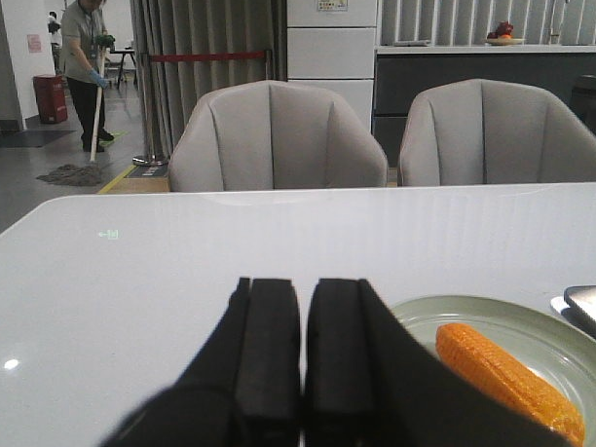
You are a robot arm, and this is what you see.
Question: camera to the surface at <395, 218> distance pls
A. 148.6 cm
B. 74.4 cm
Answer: B. 74.4 cm

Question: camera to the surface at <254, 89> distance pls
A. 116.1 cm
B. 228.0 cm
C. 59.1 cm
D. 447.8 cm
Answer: A. 116.1 cm

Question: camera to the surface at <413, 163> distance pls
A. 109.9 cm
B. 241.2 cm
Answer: A. 109.9 cm

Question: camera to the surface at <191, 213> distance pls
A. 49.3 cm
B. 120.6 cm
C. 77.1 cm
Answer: C. 77.1 cm

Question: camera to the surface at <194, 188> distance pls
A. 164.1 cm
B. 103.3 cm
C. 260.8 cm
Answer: B. 103.3 cm

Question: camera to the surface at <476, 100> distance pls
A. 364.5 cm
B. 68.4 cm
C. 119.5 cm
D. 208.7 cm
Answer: C. 119.5 cm

